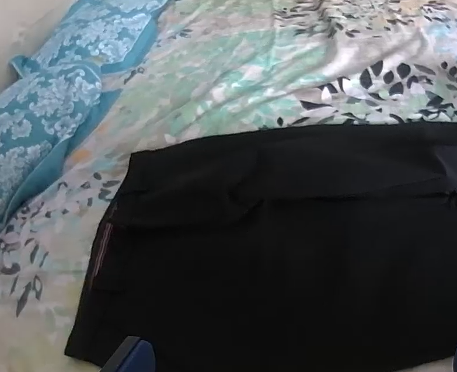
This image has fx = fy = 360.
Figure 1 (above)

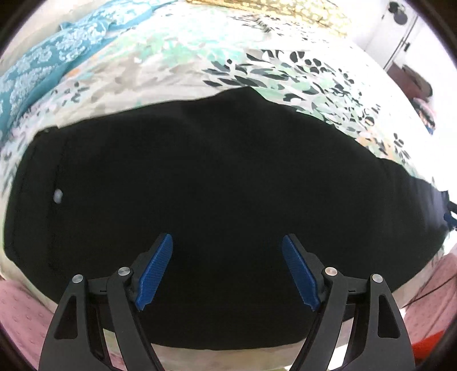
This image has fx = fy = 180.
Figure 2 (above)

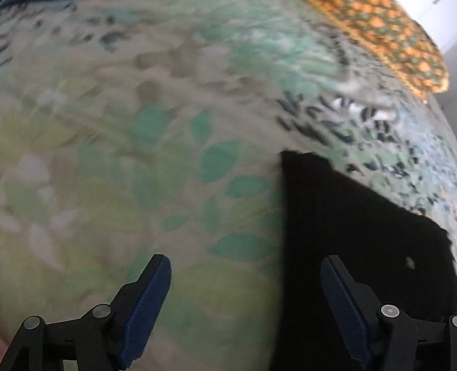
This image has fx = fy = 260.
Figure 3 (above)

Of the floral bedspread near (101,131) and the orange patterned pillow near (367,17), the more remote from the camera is the orange patterned pillow.
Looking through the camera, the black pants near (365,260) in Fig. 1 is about 342 mm away.
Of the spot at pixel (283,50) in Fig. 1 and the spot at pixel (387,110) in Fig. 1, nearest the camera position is the spot at pixel (387,110) in Fig. 1.
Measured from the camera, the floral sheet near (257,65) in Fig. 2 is 280 mm away.
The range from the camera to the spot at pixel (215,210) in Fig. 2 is 137 mm.
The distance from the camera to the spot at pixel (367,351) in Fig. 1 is 280 mm.
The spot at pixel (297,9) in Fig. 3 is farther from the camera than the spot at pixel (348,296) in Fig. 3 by 663 mm.
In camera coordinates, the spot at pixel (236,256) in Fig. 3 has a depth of 201 mm.
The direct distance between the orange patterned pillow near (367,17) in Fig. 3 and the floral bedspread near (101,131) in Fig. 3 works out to 1072 mm.
